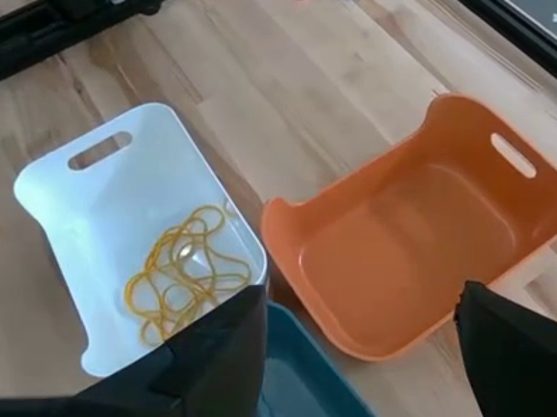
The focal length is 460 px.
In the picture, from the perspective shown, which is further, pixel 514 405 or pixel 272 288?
pixel 272 288

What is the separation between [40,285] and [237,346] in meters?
0.408

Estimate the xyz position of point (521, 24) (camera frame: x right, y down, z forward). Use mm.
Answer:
(259, -197, 467)

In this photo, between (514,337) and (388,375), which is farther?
(388,375)

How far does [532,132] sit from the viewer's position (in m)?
0.421

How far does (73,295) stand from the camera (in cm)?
35.5

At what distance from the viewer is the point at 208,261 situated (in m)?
0.408

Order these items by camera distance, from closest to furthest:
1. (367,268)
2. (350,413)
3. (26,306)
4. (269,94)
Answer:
(350,413)
(367,268)
(26,306)
(269,94)

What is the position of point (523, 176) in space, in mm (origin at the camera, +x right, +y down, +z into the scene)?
(195, -26, 345)

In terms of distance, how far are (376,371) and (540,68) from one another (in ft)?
1.162

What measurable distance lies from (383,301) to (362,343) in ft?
0.128

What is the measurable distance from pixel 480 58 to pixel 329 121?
0.179 m

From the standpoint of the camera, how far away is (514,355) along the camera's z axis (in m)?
0.075

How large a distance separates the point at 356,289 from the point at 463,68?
0.271 meters

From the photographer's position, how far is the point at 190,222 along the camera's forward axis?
0.428 meters

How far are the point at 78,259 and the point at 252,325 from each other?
362mm

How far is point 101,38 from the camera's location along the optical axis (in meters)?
0.574

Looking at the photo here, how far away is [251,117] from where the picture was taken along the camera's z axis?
0.484m

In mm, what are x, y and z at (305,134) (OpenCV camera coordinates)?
(29, -75, 463)

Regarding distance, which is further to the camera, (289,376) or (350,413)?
(289,376)

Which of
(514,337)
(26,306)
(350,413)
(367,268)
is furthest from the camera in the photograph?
(26,306)

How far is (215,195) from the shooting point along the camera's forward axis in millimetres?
439

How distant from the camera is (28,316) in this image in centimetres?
41.6
